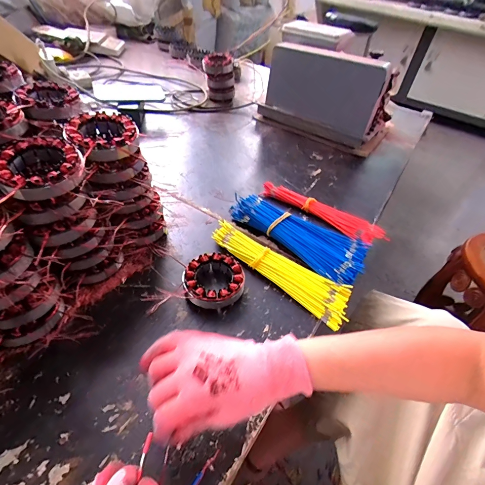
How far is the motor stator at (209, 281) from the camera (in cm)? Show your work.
Edges: (181, 280), (244, 280)
True span ≈ 9.3 cm
Span in pixels = 244 − 181 = 63 px
Focal length ≈ 320 px
Distance = focal length × true span / span in pixels = 320 × 9.3 / 63 = 47.2 cm
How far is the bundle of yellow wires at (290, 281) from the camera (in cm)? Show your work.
Edges: (218, 223), (348, 320)
True span ≈ 25.8 cm
Span in pixels = √((348 − 218)² + (320 − 223)²) = 162 px
Distance = focal length × true span / span in pixels = 320 × 25.8 / 162 = 51.0 cm
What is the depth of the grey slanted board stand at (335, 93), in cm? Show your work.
Edges: (267, 83), (390, 116)
True span ≈ 33.9 cm
Span in pixels = √((390 − 267)² + (116 − 83)²) = 127 px
Distance = focal length × true span / span in pixels = 320 × 33.9 / 127 = 85.4 cm
